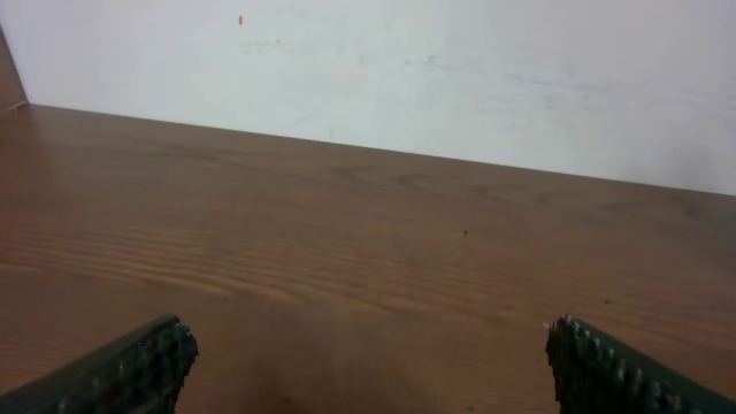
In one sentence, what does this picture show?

A bare brown wood-grain surface in front of a scuffed white wall, with two dark, textured gripper fingers at the lower corners.

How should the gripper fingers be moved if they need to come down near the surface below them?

Slowly and gently, to avoid scratching it.

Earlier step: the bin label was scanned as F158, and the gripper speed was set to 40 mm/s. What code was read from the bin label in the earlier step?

The bin label was scanned as F158.

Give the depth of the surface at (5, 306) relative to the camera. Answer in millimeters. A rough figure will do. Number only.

272

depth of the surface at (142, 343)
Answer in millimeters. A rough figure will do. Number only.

76

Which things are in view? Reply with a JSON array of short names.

["brown wood-grain surface", "white wall", "left gripper finger", "right gripper finger"]

